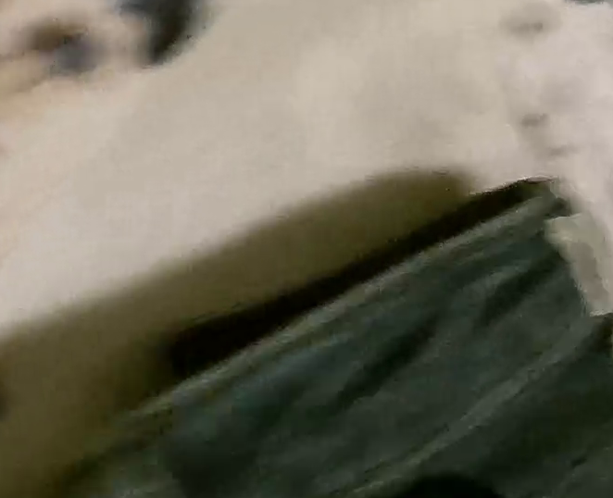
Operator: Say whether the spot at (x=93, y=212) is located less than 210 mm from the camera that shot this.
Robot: yes
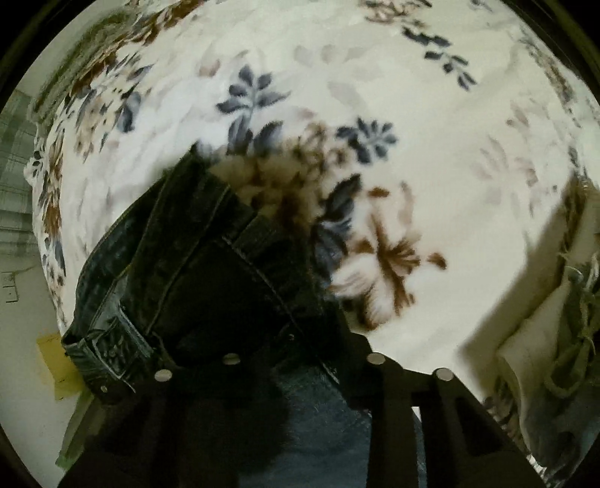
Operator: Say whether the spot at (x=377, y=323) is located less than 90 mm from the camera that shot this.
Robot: no
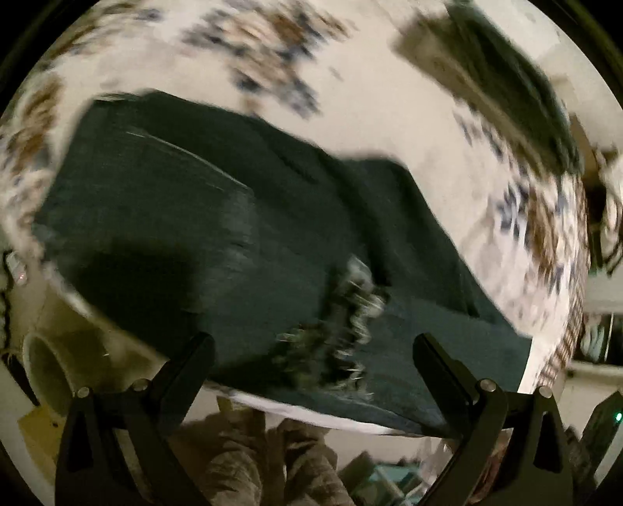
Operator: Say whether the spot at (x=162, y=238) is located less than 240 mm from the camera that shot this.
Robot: yes
